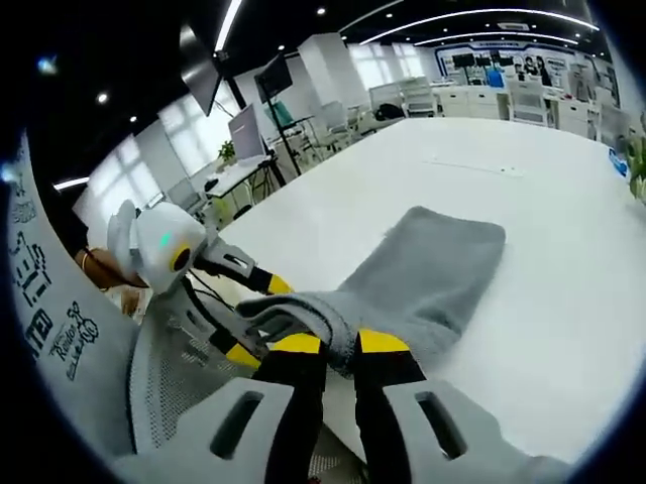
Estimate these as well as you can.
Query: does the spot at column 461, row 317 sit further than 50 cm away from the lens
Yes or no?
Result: No.
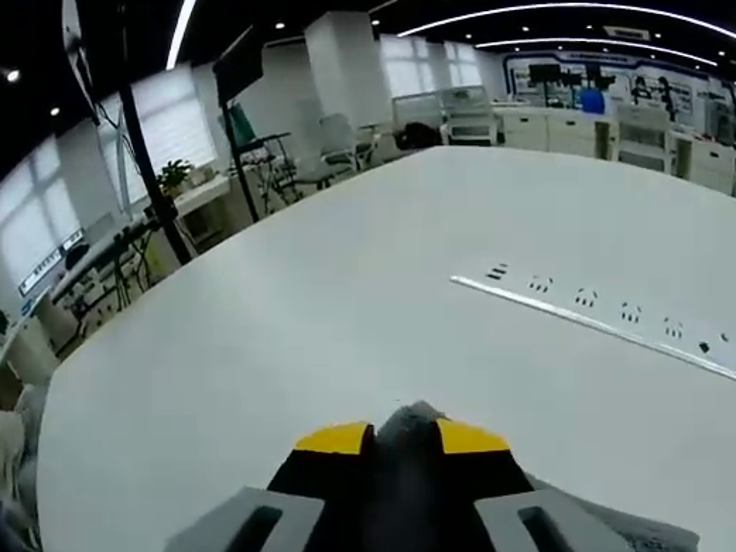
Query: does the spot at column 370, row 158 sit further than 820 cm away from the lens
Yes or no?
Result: No.
